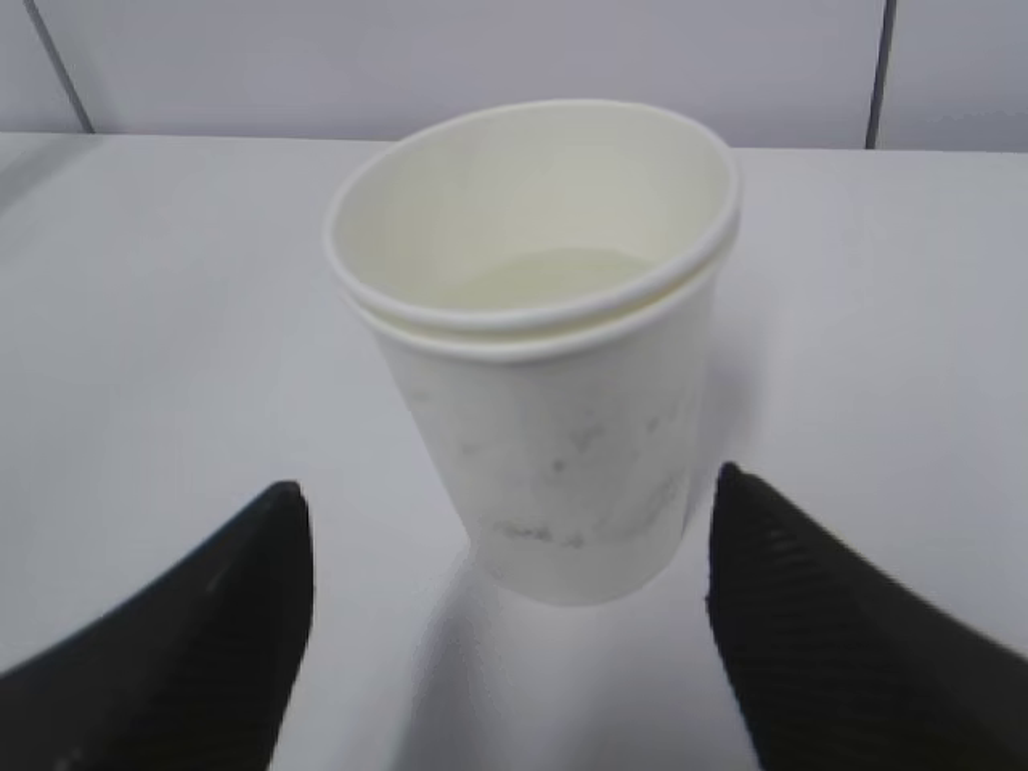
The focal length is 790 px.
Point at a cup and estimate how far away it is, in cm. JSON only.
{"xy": [538, 346], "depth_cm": 11.6}
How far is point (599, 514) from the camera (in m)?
0.15
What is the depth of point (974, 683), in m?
0.07
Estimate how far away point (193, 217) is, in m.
0.35
